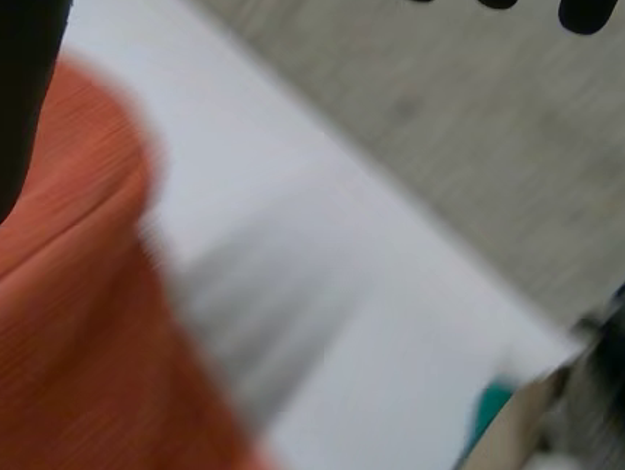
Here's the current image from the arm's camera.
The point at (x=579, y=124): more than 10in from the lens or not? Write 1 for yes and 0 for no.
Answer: 1
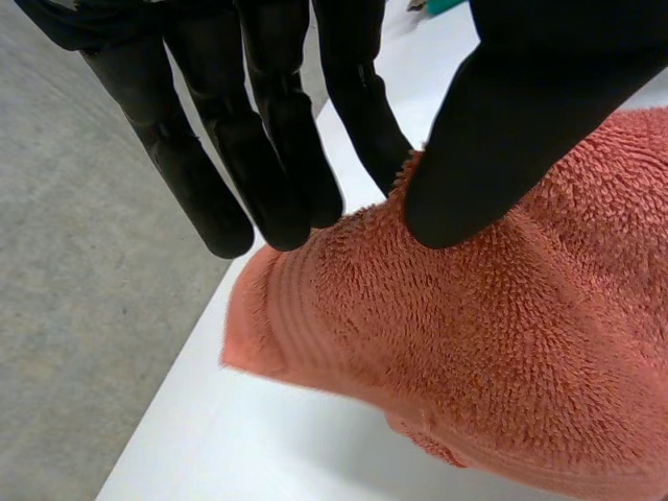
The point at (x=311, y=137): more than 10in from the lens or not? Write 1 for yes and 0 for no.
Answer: 0
